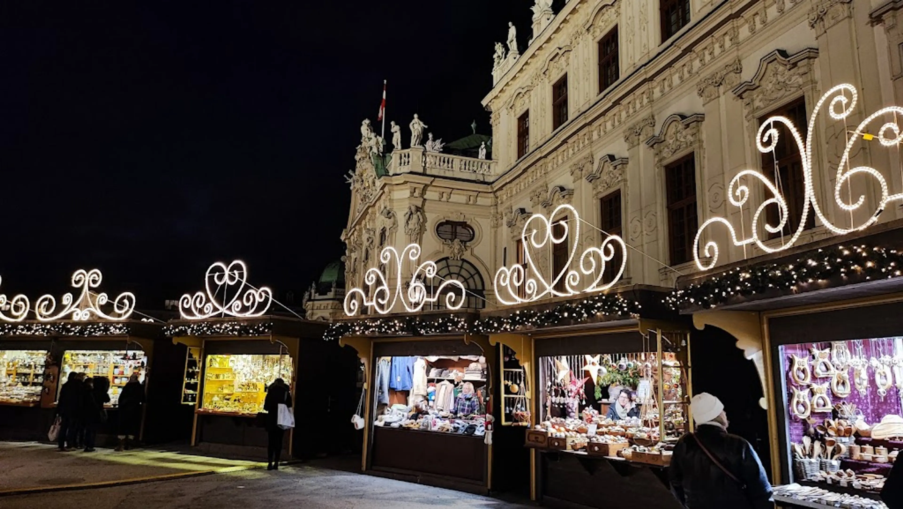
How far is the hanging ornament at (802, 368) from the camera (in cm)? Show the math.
Edge pixels: (800, 357), (800, 385)
True size ≈ 33.5 cm
Size in the image = 385 - 357 = 28 px
Focal length ≈ 620 px
Depth = focal length * true size / size in the image = 620 * 33.5 / 28 = 741.8 cm
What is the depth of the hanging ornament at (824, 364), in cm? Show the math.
Edge pixels: (826, 348), (826, 377)
True size ≈ 34.4 cm
Size in the image = 377 - 348 = 29 px
Depth = focal length * true size / size in the image = 620 * 34.4 / 29 = 735.4 cm
